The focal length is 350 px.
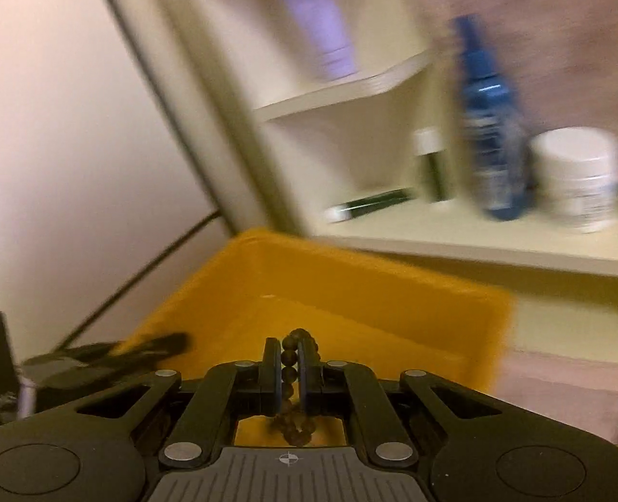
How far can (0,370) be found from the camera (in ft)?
0.49

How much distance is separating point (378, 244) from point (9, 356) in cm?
29.6

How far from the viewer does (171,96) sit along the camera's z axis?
43.0cm

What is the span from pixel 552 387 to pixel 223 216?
0.47 meters

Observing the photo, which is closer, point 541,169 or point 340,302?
point 541,169

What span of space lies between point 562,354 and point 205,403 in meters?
0.29

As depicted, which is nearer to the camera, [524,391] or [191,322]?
[524,391]

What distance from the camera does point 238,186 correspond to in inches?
18.97

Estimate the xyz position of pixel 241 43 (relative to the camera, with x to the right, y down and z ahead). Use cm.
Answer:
(-5.5, -17.9, 26.6)

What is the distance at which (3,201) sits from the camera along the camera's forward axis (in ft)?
0.99

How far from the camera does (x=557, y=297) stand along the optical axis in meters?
0.28

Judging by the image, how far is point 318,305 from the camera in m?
0.36

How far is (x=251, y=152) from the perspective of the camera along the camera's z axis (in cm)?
47.1

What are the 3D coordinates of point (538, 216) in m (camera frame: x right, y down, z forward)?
(0.178, -0.027, 0.236)

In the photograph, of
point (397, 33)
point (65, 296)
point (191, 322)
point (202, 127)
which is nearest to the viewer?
point (397, 33)

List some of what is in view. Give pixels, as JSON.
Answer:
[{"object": "dark bead bracelet", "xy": [291, 362]}]

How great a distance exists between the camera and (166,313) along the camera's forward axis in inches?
11.90

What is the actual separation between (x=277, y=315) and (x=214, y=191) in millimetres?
237
